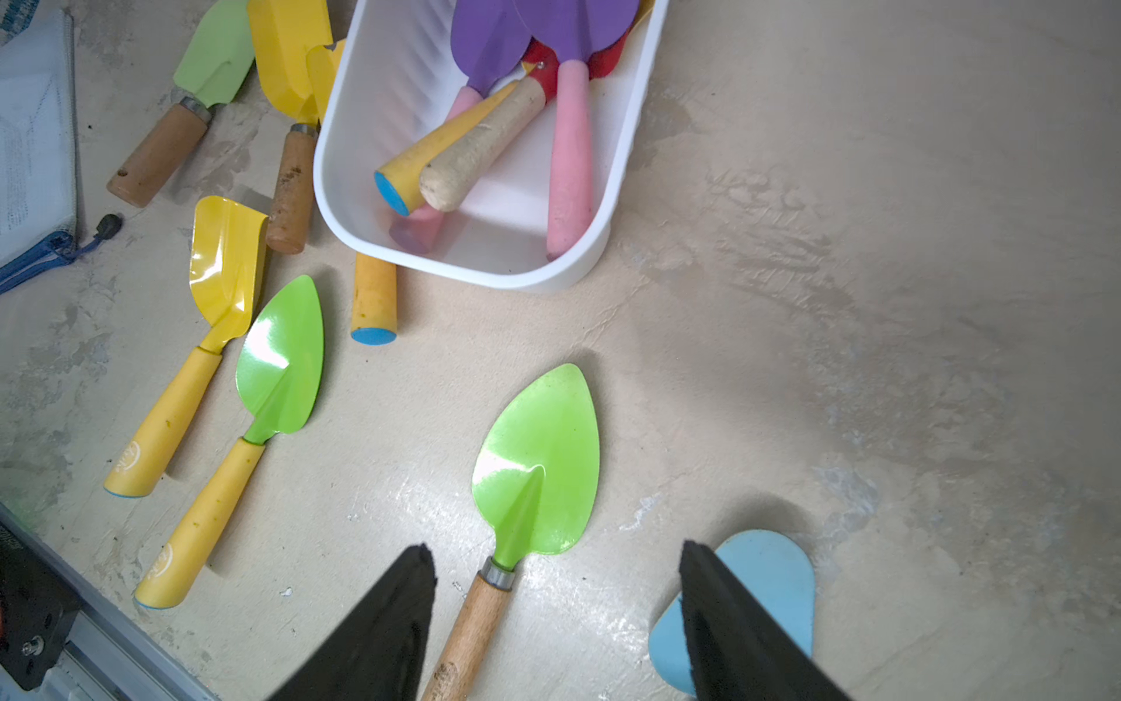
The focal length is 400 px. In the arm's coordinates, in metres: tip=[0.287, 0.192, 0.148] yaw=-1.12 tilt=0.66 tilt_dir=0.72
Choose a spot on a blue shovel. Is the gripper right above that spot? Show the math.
Blue shovel: at (763, 575)
Where the gripper would land: (603, 484)
Offset right in the picture ≈ 0.078 m
Offset up in the picture ≈ -0.034 m
Picture right, in the arm's axes = (cos(yaw), sin(yaw)) = (cos(-1.12), sin(-1.12)) = (0.436, -0.900)
Picture up, in the arm's axes = (-sin(yaw), cos(yaw)) = (0.900, 0.436)
Move = offset right · picture right + offset up · picture up = 0.078 · (0.436, -0.900) + (-0.034) · (0.900, 0.436) = (0.003, -0.085) m
Goal = tip + move = (0.287, 0.192) + (0.003, -0.085) = (0.290, 0.107) m
Distance to move = √(0.003² + (-0.085)²) = 0.085 m
Lined up (within 0.02 m)? 0.085 ≥ 0.02, so no
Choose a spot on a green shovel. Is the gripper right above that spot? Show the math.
Green shovel: at (539, 461)
Where the gripper would land: (603, 484)
Offset right in the picture ≈ -0.037 m
Offset up in the picture ≈ 0.012 m
Picture right, in the arm's axes = (cos(yaw), sin(yaw)) = (cos(-1.12), sin(-1.12)) = (0.436, -0.900)
Picture up, in the arm's axes = (-sin(yaw), cos(yaw)) = (0.900, 0.436)
Move = offset right · picture right + offset up · picture up = -0.037 · (0.436, -0.900) + 0.012 · (0.900, 0.436) = (-0.005, 0.039) m
Goal = tip + move = (0.287, 0.192) + (-0.005, 0.039) = (0.282, 0.231) m
Distance to move = √((-0.005)² + 0.039²) = 0.039 m
Lined up (within 0.02 m)? 0.039 ≥ 0.02, so no
